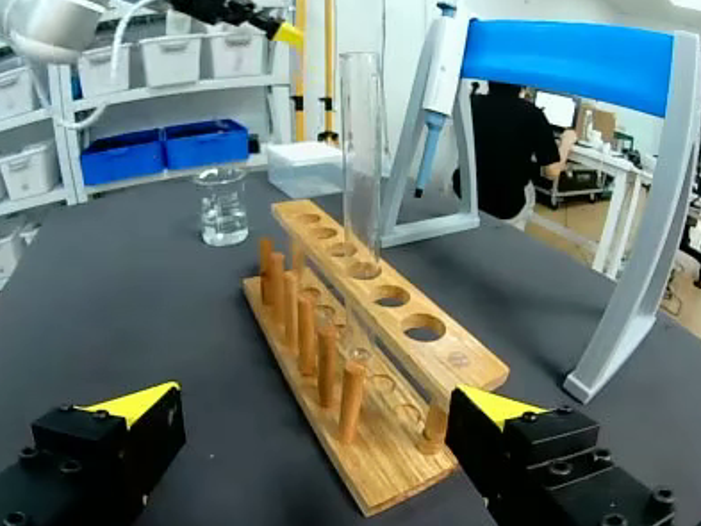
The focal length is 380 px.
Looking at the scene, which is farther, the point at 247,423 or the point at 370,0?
the point at 370,0

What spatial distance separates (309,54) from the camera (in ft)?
7.042

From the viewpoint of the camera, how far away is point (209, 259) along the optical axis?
407 mm

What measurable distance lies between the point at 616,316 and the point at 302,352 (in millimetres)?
217

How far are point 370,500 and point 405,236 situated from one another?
332 mm

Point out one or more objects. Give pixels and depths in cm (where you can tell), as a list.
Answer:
- clear test tube [362, 154]
- pipette [436, 79]: 32.6 cm
- glass beaker [223, 207]
- wooden rack [368, 352]: 22.0 cm

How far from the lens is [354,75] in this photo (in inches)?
6.53

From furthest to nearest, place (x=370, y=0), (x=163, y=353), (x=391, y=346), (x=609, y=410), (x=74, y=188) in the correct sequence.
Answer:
1. (x=370, y=0)
2. (x=74, y=188)
3. (x=163, y=353)
4. (x=609, y=410)
5. (x=391, y=346)

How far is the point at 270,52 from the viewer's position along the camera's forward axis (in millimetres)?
1926

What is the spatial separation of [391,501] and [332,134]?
206.5 centimetres

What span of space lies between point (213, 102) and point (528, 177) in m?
1.849

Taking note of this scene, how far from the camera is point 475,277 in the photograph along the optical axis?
0.388 metres

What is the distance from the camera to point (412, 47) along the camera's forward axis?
97.74 inches

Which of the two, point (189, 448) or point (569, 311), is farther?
point (569, 311)

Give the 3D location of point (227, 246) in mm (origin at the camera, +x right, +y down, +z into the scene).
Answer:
(-148, -19, 436)

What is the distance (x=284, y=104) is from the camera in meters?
2.198

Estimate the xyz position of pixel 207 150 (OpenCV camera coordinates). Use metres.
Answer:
(-0.670, -0.535, 1.638)

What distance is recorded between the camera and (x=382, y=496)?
16.3 centimetres
